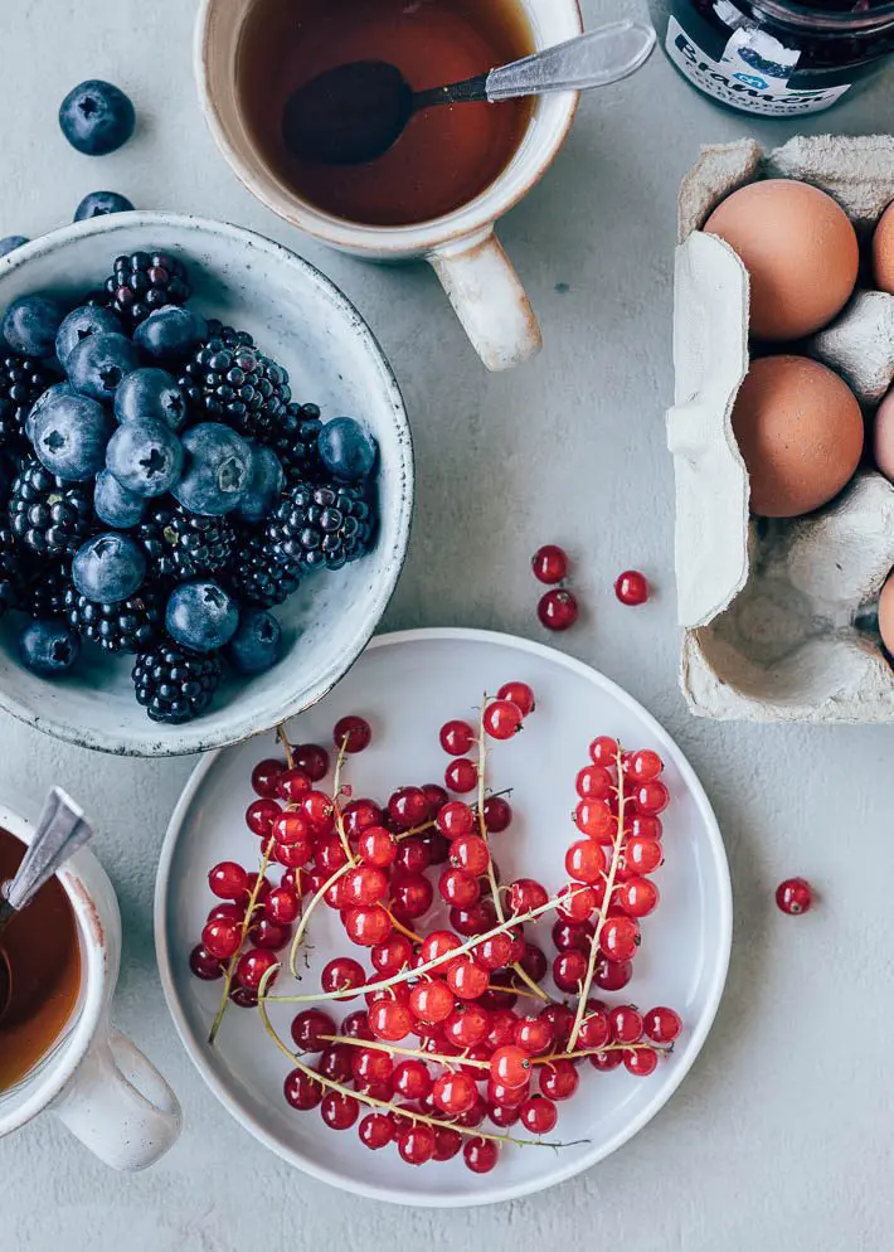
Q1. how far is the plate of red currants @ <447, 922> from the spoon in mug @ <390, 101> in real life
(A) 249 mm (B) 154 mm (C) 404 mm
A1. (A)

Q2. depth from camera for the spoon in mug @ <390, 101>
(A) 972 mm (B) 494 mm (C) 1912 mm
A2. (B)

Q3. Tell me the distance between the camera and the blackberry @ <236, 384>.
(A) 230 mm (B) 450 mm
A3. (B)

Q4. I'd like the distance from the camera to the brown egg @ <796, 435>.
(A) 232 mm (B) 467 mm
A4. (B)

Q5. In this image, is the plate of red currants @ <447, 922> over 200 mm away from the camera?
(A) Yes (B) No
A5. (A)

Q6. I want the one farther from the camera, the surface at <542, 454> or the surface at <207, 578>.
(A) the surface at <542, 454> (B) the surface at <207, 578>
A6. (A)

